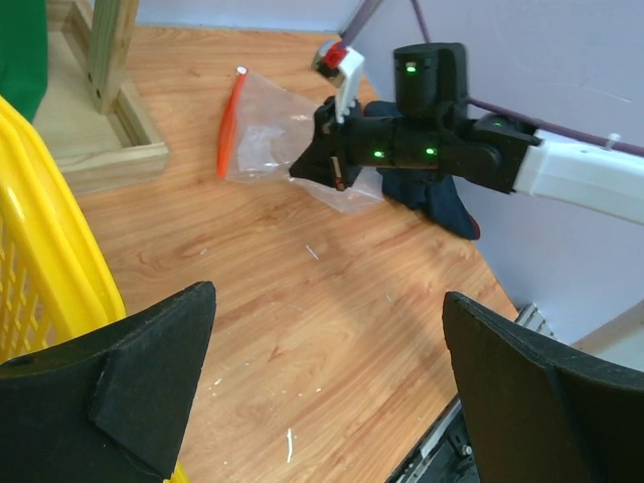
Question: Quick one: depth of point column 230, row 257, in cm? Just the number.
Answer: 49.1

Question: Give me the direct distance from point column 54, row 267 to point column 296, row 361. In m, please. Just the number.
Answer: 0.344

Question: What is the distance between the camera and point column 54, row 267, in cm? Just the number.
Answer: 17.3

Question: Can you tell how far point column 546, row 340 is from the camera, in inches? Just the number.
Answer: 3.7

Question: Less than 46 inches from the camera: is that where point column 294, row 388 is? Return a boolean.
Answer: true

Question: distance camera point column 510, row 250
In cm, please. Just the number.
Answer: 82.7

